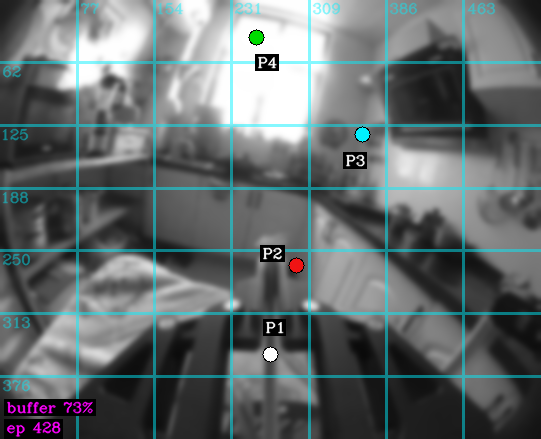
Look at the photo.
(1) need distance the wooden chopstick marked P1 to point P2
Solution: 1.56m
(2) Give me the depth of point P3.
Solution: 1.93m
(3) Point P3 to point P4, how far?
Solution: 1.61m
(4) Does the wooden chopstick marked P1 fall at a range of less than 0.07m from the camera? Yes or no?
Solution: no
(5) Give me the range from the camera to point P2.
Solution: 1.60m
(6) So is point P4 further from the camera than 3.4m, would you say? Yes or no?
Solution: no
